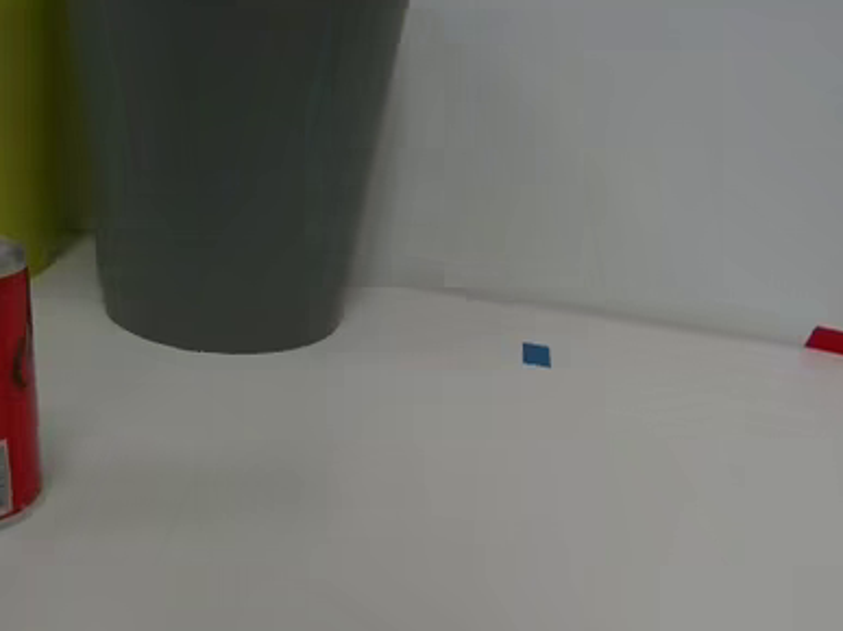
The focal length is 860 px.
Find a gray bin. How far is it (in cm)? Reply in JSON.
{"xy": [234, 114], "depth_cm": 43.9}
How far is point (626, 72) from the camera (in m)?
0.592
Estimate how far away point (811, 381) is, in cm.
61.9
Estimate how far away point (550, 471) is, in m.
0.442
